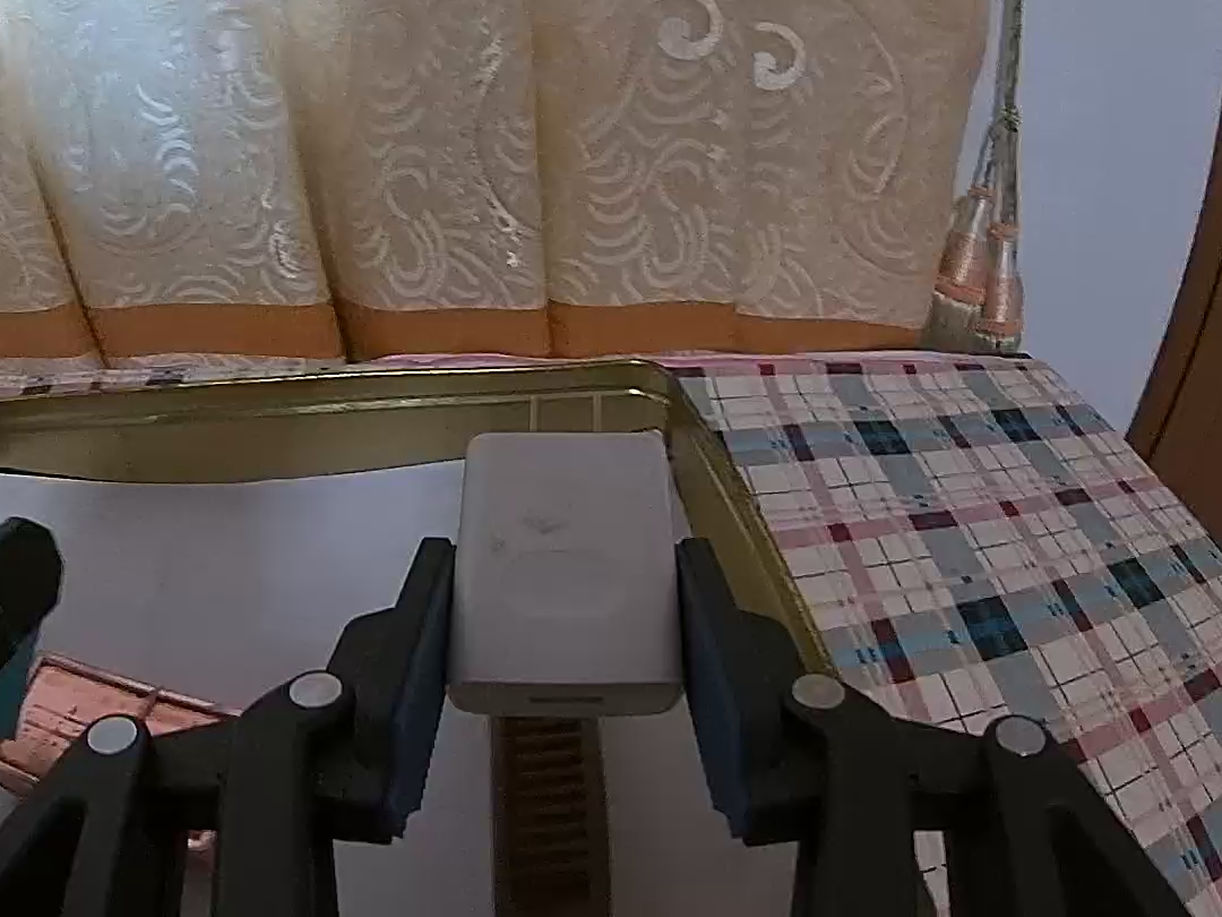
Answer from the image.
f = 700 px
Edge to edge, how wide is the white charger block at (x=567, y=571) (centimeters)?
about 3.5 centimeters
Guess how far the plaid cloth at (x=982, y=550) is from the lens. In centimeters, please.
about 21.9 centimeters
Quick one: depth of the white charger block at (x=567, y=571) (centimeters)?
about 10.7 centimeters
